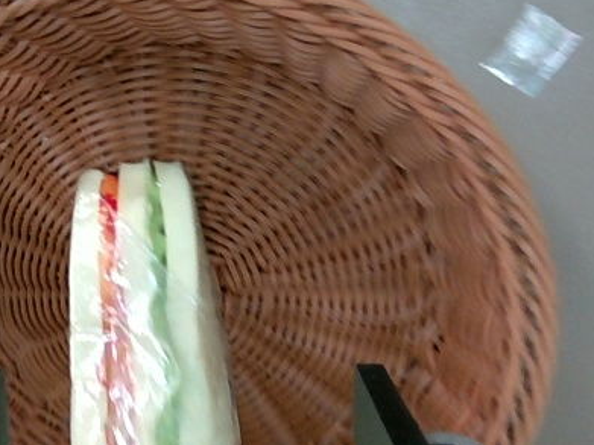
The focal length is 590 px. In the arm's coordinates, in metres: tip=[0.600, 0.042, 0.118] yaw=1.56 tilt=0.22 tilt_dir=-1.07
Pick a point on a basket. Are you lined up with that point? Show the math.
Basket: at (372, 230)
Where the gripper would land: (235, 214)
Gap right in the image ≈ 0.060 m
Gap up in the image ≈ -0.002 m
Image right, in the arm's axes = (cos(yaw), sin(yaw)) = (cos(1.56), sin(1.56)) = (0.011, 1.000)
Image up, in the arm's axes = (-sin(yaw), cos(yaw)) = (-1.000, 0.011)
Move = gap right · image right + gap up · image up = 0.060 · (0.011, 1.000) + (-0.002) · (-1.000, 0.011) = (0.003, 0.060) m
Goal = tip + move = (0.600, 0.042) + (0.003, 0.060) = (0.603, 0.102) m
Length of the move = √(0.003² + 0.060²) = 0.060 m
Lined up (within 0.02 m)? 0.060 ≥ 0.02, so no
